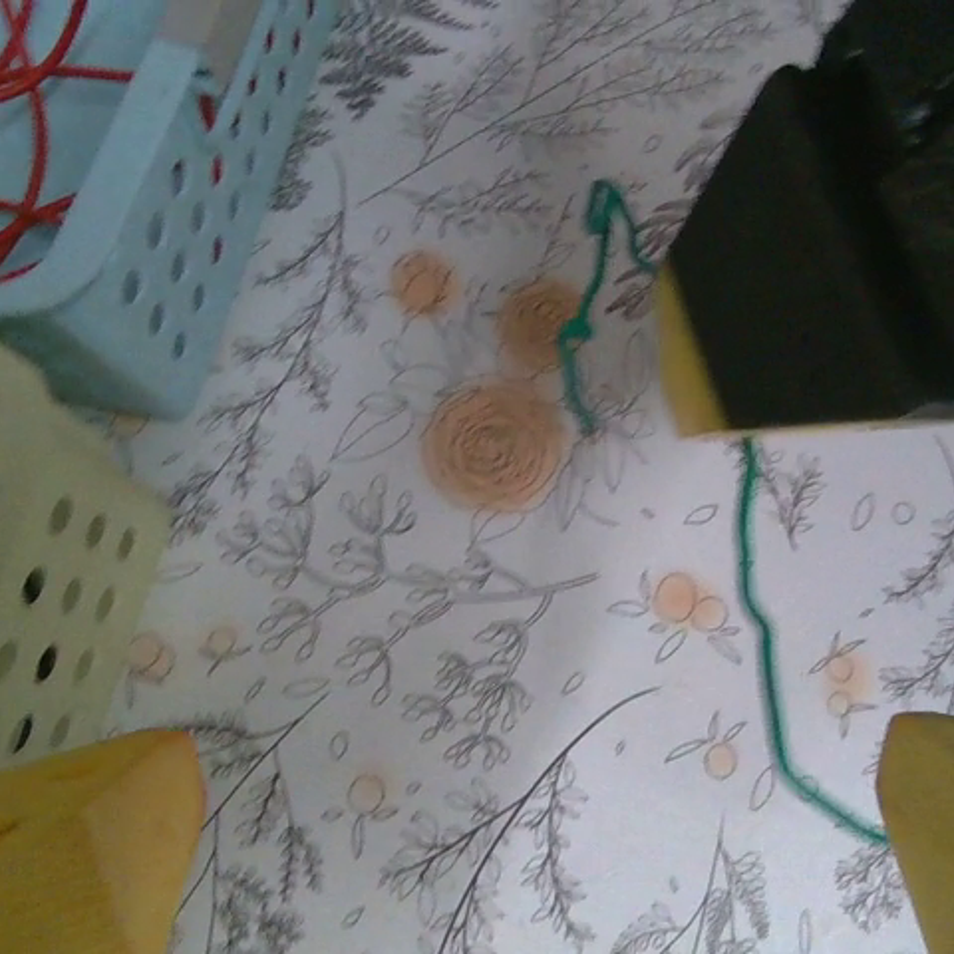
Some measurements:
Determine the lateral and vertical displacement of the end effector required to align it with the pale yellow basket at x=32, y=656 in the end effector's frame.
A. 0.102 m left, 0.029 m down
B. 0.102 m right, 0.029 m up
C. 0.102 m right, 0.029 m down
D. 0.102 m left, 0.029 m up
A. 0.102 m left, 0.029 m down
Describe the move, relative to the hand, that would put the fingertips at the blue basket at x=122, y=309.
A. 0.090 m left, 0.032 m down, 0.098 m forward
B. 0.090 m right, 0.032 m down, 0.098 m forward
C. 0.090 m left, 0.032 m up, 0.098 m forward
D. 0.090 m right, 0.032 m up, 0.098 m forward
C. 0.090 m left, 0.032 m up, 0.098 m forward
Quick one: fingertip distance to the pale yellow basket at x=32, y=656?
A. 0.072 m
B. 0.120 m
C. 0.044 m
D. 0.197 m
B. 0.120 m
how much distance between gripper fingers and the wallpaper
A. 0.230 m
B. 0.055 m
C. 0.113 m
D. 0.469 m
C. 0.113 m
